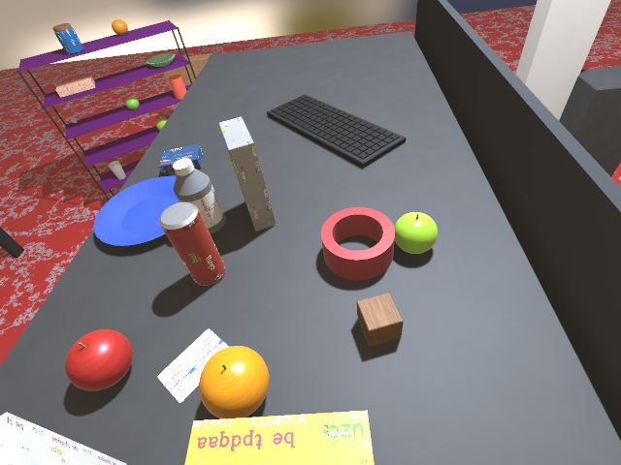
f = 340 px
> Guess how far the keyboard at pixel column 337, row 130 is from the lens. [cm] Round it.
It's about 79 centimeters away.
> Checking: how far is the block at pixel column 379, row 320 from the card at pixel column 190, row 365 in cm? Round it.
Just about 25 centimeters.
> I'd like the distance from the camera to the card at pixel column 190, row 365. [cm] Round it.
Looks like 45 centimeters.
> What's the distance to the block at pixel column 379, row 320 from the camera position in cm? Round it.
Somewhere near 42 centimeters.
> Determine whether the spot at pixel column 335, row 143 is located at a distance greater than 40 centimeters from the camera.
yes
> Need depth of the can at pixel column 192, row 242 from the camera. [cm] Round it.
The camera is 47 centimeters from the can at pixel column 192, row 242.
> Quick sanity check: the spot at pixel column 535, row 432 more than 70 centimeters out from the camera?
no
